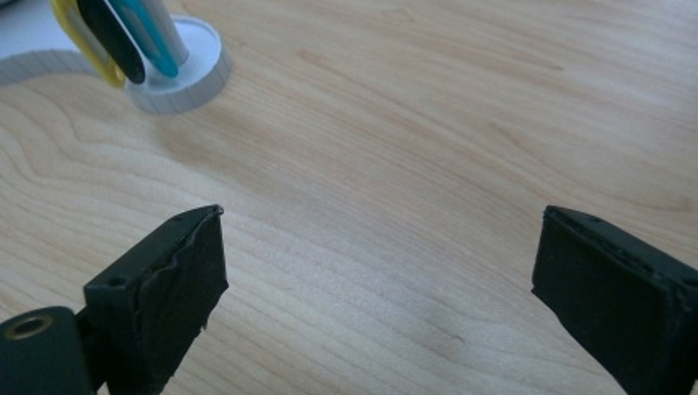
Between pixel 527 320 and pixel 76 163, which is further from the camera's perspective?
pixel 76 163

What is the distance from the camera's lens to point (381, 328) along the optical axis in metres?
0.144

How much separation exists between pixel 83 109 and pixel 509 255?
0.758 feet

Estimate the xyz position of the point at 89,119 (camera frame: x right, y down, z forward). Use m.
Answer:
(-0.139, -0.042, 0.191)

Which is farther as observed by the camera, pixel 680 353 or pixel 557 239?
pixel 557 239

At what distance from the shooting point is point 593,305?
0.074 m

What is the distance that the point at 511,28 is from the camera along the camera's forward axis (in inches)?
8.64

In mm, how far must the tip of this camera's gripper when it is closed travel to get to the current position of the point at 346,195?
59

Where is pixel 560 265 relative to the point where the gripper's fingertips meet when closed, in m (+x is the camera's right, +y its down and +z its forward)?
(0.040, 0.009, -0.030)

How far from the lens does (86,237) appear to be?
16.2 cm

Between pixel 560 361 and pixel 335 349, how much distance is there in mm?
88

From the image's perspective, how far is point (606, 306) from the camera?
7.1cm

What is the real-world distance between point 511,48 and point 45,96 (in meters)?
0.268

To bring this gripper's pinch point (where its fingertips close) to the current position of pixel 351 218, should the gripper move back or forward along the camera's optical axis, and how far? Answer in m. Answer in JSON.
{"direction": "forward", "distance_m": 0.053}

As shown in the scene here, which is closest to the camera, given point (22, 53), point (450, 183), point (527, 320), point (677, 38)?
point (527, 320)

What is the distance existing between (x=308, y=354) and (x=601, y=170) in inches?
6.43

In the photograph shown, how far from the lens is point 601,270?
71 millimetres

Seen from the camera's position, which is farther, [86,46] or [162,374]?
[86,46]

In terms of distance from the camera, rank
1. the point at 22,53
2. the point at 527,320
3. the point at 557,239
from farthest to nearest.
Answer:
the point at 22,53, the point at 527,320, the point at 557,239

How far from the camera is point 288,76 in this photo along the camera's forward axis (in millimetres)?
203

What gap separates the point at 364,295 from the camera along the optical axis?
0.150 m

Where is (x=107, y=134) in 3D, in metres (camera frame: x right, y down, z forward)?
(-0.126, -0.033, 0.187)

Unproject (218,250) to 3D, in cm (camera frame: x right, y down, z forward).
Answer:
(-3.2, 1.3, 8.7)

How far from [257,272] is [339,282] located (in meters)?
0.036

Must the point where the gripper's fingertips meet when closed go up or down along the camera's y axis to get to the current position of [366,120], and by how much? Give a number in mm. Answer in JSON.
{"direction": "up", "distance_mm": 47}

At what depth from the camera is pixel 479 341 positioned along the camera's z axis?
14.2 cm

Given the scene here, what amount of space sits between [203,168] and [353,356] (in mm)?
113
